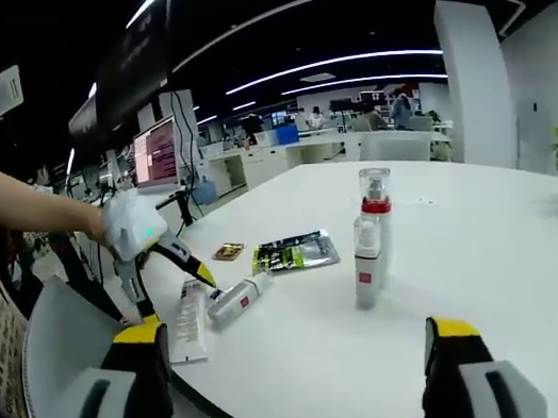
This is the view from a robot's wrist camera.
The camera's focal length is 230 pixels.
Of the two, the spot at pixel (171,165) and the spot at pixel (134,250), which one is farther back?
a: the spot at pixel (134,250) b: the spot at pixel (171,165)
b: the spot at pixel (171,165)
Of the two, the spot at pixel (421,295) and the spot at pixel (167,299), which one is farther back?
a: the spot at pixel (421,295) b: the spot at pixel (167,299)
b: the spot at pixel (167,299)
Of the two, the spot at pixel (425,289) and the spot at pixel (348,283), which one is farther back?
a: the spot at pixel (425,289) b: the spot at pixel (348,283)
b: the spot at pixel (348,283)
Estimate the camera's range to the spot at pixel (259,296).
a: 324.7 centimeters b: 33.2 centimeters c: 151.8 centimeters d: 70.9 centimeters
b: 33.2 centimeters
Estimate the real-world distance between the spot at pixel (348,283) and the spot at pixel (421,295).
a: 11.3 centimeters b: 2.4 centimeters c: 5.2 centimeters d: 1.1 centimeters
a: 11.3 centimeters
